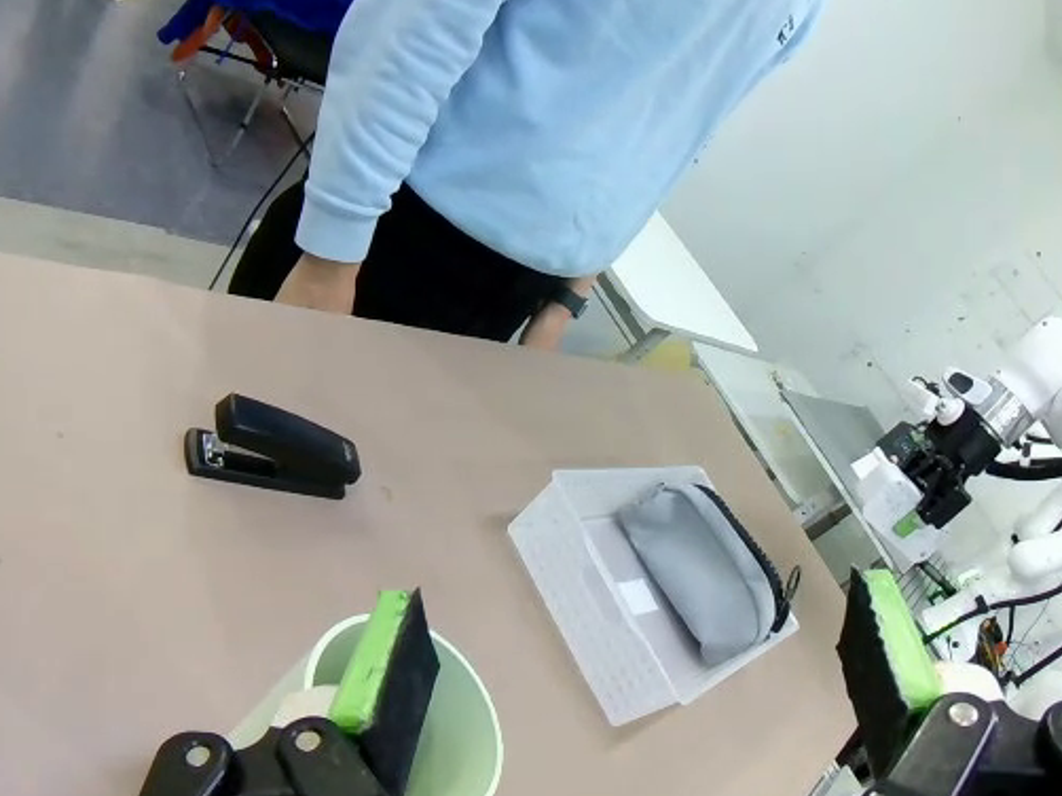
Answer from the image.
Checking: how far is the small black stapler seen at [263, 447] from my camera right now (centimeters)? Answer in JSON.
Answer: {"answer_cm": 44.8}
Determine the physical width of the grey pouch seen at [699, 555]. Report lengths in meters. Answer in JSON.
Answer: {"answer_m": 0.106}
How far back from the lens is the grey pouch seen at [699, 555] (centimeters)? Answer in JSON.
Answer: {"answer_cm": 74.2}
